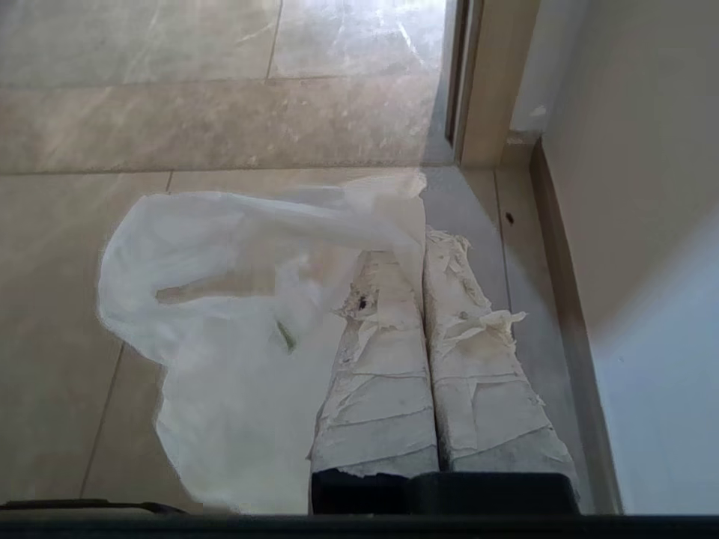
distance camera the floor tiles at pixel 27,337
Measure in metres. Maybe 0.794 m.
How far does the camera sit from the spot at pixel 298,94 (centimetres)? The depth is 102.6 cm.
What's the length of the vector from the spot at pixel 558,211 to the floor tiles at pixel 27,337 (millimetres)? Approximately 881 mm.
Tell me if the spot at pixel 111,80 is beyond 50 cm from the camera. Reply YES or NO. YES.
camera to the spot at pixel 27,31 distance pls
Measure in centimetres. Maybe 121.4 cm.
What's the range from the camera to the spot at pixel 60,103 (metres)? Somewhere near 1.069 m.
